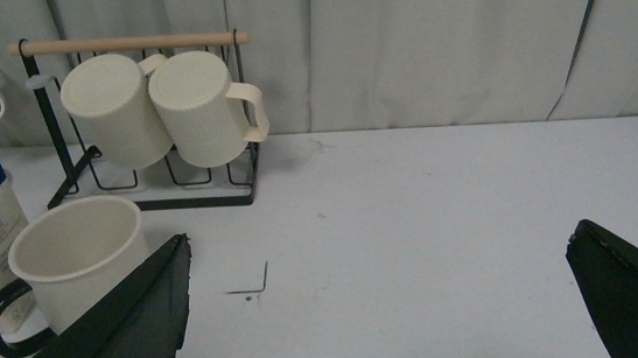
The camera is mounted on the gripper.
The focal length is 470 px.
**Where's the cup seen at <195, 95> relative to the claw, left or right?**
It's left for the cup seen at <195, 95>.

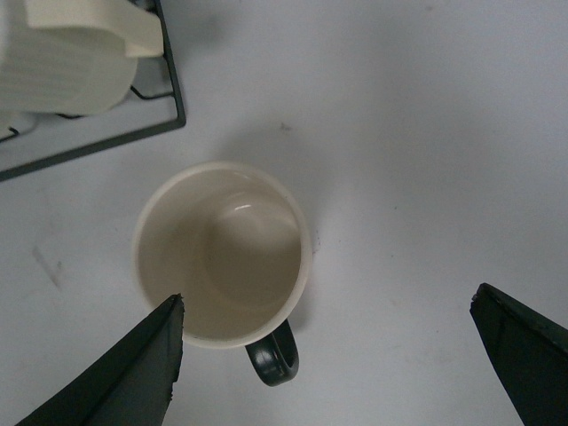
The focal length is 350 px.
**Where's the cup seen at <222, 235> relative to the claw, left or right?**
It's left for the cup seen at <222, 235>.

